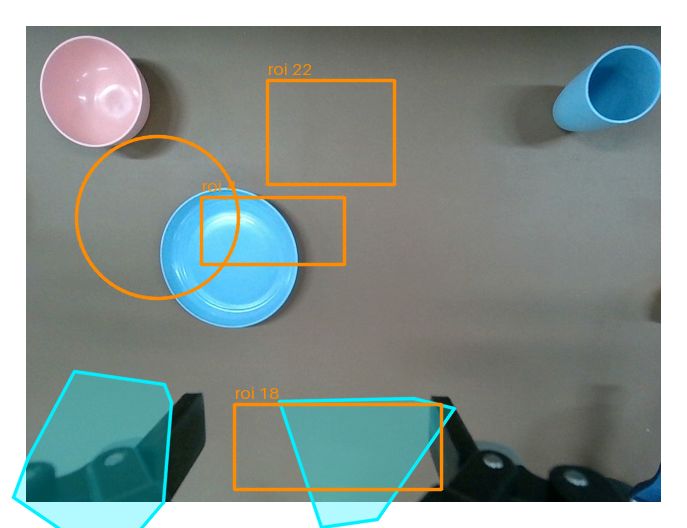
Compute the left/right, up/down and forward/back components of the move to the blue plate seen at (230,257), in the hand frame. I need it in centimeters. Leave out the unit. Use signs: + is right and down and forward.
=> (-15.5, -2.5, 40.2)
